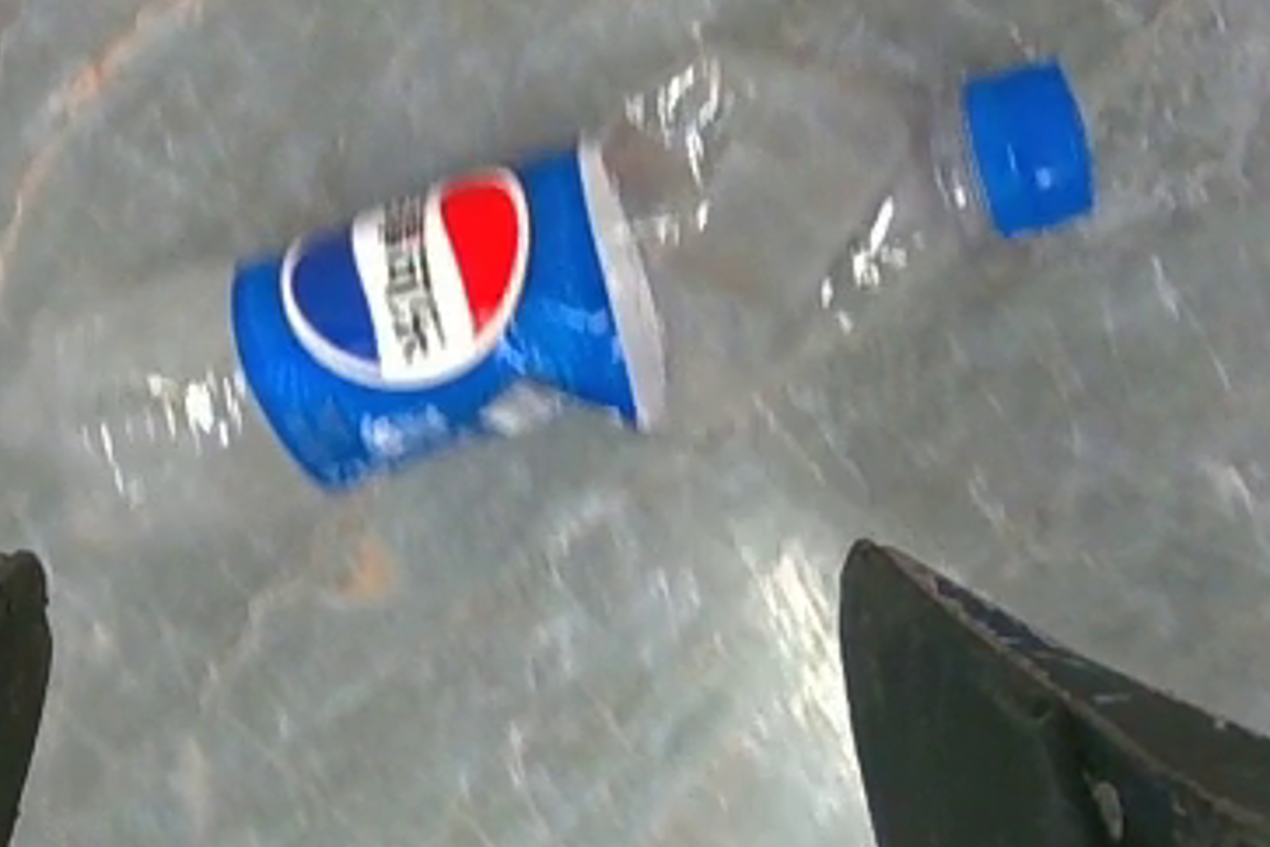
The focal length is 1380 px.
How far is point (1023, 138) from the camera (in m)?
0.238
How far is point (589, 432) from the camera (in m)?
0.317
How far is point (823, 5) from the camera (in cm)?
29.3
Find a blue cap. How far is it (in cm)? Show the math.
Position in the image: (1026, 127)
Endpoints: (1011, 72), (1050, 225)
Size in the image = sqrt((1050 - 1011)^2 + (225 - 72)^2) = 158 px
True size ≈ 2.8 cm
Distance from the camera = focal length * true size / size in the image = 1380 * 2.8 / 158 = 24.5 cm
